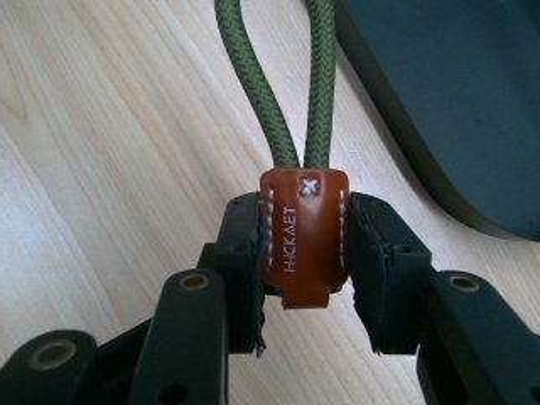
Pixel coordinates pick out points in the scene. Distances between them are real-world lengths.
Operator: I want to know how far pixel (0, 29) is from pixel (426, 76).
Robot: 25.6 cm
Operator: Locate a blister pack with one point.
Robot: Not found
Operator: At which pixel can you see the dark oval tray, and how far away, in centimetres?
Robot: (500, 108), 22.0 cm
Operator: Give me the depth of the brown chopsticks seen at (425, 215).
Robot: No brown chopsticks in view
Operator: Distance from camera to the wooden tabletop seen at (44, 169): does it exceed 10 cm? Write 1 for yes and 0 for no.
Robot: 1
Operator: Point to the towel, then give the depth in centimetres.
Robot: No towel visible
